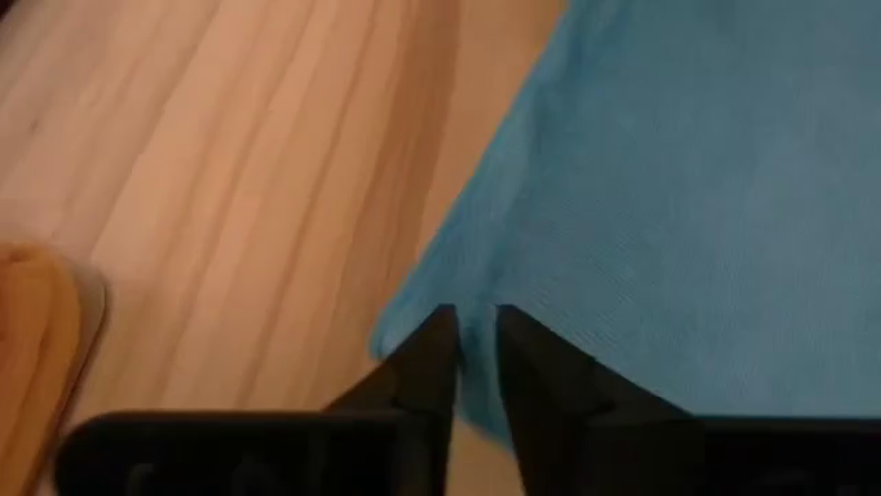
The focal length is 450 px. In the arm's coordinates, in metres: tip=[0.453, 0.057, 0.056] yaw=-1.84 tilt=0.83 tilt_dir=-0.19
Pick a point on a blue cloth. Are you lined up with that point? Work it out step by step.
Blue cloth: at (665, 218)
Where the gripper would land if lowered vertically: (486, 367)
Offset right in the picture ~ 0.067 m
Offset up in the picture ~ 0.052 m
Picture right, in the arm's axes = (cos(yaw), sin(yaw)) = (cos(-1.84), sin(-1.84)) = (-0.266, -0.964)
Picture up, in the arm's axes = (-sin(yaw), cos(yaw)) = (0.964, -0.266)
Move = offset right * picture right + offset up * picture up = 0.067 * (-0.266, -0.964) + 0.052 * (0.964, -0.266) = (0.032, -0.078) m
New position = tip + move = (0.453, 0.057) + (0.032, -0.078) = (0.485, -0.021) m
Distance to move = sqrt(0.032**2 + (-0.078)**2) = 0.084 m
Lined up (within 0.02 m)? 0.084 >= 0.02, so no
